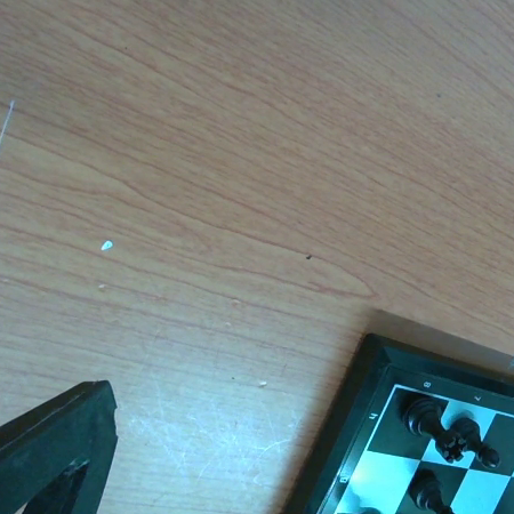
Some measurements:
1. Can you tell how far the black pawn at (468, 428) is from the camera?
20.8 cm
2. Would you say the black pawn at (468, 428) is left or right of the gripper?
right
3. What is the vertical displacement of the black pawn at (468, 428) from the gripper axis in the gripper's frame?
down: 9.3 cm
